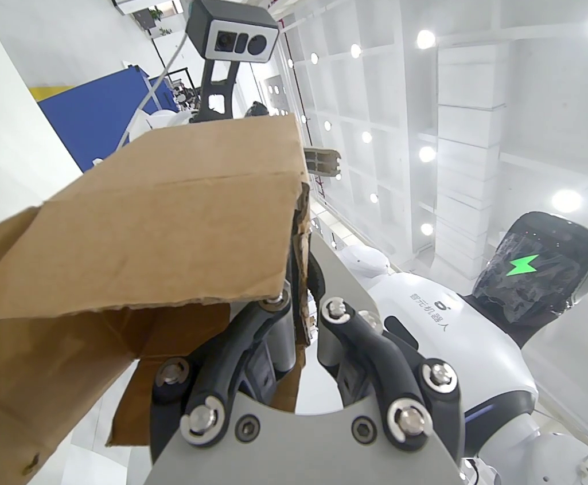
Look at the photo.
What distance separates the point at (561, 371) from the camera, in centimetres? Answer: 396.7 cm
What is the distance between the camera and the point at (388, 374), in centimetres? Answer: 6.7 cm
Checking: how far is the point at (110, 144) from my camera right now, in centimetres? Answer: 131.8 cm
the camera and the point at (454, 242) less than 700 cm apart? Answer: Yes
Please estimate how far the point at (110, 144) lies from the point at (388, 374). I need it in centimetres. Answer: 163.0 cm
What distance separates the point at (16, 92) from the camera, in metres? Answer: 0.487 m
